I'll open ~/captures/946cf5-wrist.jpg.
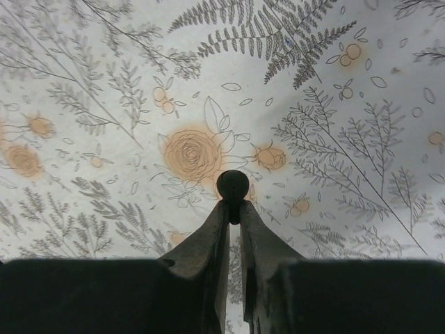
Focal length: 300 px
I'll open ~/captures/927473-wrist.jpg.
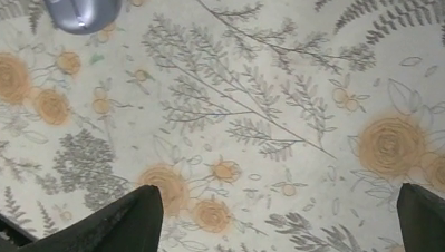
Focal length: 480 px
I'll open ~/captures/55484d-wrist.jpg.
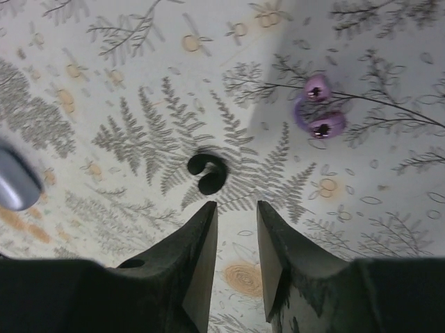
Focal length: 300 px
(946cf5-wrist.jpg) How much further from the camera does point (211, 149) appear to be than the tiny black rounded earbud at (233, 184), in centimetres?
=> It's 7.7 centimetres deeper.
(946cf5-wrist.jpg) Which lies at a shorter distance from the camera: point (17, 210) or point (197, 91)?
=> The closer one is point (197, 91).
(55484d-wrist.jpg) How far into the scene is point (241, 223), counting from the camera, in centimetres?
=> That's 21.3 centimetres.
